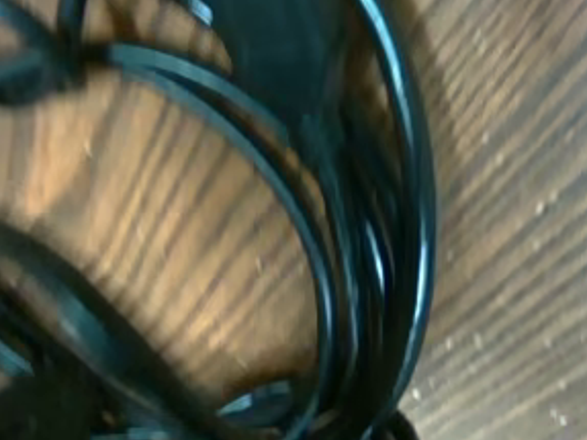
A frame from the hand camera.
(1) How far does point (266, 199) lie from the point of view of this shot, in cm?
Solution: 12.8 centimetres
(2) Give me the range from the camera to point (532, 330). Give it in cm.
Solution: 12.1 centimetres
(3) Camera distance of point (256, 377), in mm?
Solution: 157 millimetres
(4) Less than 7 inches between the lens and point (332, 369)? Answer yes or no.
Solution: Yes
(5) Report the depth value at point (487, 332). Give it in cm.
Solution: 12.5 centimetres
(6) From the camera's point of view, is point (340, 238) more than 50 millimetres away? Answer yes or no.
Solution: Yes
